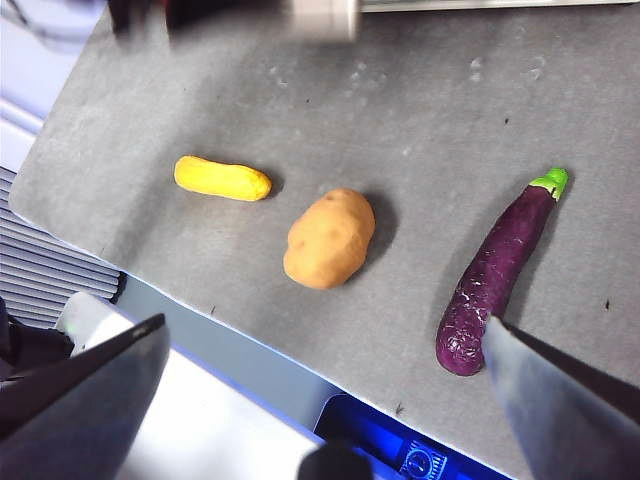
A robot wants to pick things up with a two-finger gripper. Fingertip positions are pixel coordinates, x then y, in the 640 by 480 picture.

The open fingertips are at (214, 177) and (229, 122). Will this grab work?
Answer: No

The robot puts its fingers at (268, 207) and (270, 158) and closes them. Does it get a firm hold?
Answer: No

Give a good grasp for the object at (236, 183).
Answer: [[220, 207], [237, 163]]

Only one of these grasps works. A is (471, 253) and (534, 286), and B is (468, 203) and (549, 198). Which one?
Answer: A

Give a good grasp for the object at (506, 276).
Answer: [[467, 254], [538, 282]]

